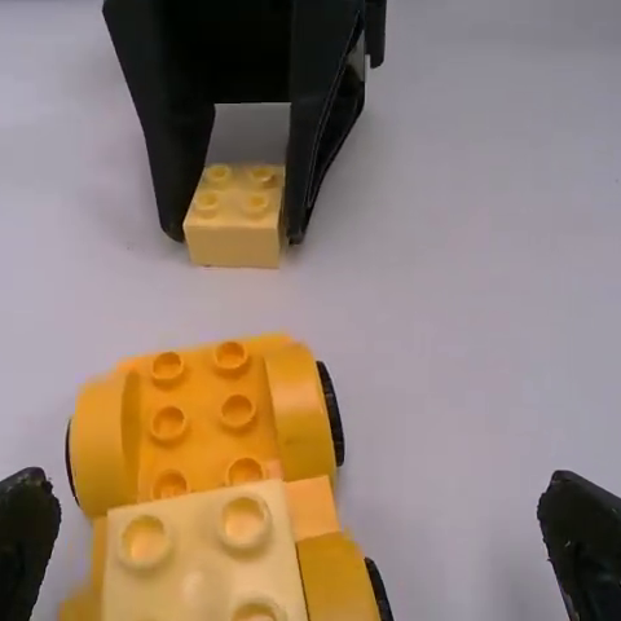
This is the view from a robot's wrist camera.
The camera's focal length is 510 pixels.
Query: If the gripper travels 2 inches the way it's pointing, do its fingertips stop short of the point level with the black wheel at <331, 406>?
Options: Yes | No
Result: No
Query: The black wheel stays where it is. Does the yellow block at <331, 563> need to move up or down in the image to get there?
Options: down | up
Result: up
